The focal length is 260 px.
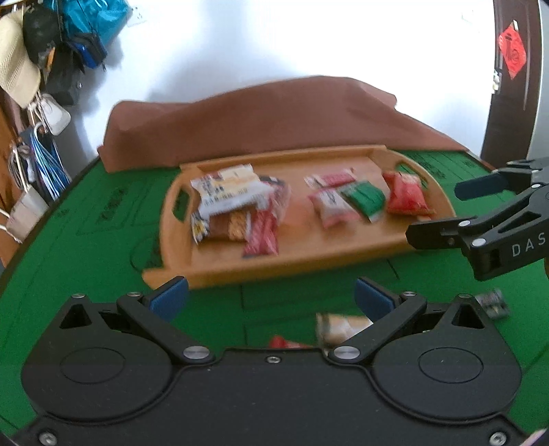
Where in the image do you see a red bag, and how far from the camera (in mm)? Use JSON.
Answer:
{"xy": [406, 195], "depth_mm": 280}

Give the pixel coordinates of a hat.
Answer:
(20, 69)

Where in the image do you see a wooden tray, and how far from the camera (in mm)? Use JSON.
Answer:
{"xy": [308, 256], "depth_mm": 230}

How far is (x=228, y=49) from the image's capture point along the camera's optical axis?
0.758 m

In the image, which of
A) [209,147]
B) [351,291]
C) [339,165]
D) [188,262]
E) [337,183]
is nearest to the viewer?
[351,291]

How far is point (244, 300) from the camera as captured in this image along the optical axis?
227mm

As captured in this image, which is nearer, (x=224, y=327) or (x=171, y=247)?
(x=224, y=327)

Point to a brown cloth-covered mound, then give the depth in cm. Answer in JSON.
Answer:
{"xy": [274, 120], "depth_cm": 48.9}

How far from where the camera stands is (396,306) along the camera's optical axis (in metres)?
0.089

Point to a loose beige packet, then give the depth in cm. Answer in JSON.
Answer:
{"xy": [343, 325], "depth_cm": 18.2}

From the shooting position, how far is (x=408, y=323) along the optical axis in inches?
2.88

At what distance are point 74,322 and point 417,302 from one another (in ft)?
0.427

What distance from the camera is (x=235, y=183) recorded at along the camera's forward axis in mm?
318

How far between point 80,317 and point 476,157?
70.3 centimetres

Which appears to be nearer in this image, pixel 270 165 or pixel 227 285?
pixel 227 285

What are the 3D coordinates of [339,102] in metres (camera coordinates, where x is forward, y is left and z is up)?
(0.538, -0.152, 0.262)

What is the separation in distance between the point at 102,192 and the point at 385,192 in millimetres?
507

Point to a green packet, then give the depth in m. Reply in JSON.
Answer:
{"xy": [367, 199], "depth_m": 0.302}

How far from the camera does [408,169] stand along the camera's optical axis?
36.9 cm

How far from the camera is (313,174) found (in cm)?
39.7

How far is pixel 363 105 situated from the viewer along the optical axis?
1.729 feet

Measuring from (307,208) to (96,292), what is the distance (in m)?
0.272

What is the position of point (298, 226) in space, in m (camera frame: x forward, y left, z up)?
(0.294, -0.029, -0.011)
